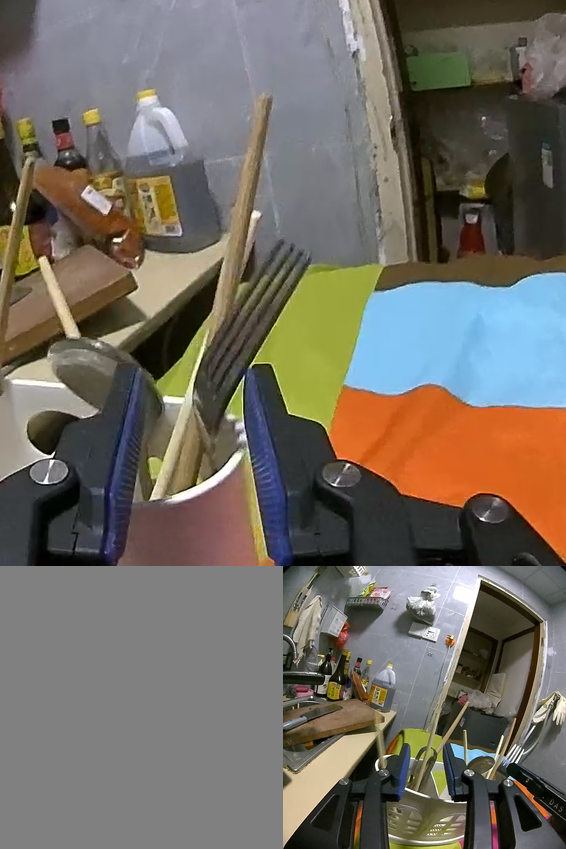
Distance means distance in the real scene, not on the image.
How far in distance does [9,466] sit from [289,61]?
65.7cm

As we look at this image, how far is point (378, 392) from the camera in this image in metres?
0.326

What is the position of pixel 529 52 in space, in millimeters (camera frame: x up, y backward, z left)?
(533, -1021, -631)

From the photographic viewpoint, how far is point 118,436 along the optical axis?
90 millimetres

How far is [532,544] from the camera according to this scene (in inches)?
2.59

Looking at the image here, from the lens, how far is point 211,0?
670mm

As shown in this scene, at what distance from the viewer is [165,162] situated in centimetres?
70.4

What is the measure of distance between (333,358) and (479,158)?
5.488ft

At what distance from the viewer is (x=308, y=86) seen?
0.692 metres

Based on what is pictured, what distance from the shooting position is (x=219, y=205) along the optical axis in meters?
0.804

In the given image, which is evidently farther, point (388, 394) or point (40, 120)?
point (40, 120)

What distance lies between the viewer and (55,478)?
0.238 feet

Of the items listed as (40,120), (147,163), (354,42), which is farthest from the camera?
(40,120)

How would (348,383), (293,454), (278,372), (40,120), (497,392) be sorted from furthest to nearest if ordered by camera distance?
(40,120) > (278,372) > (348,383) > (497,392) > (293,454)

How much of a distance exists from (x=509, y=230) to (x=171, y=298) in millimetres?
1326

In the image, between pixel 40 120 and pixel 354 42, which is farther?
pixel 40 120

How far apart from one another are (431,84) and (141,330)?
1.532m

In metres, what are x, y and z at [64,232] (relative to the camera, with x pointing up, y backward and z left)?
(0.078, -0.730, 0.341)

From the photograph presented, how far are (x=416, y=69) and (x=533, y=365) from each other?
1.589 metres

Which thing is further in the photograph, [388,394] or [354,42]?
[354,42]

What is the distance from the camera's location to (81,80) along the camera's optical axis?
783 millimetres

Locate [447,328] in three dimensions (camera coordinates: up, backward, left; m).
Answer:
(-0.036, -0.377, -0.131)

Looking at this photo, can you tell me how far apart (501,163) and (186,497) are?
165.0 centimetres
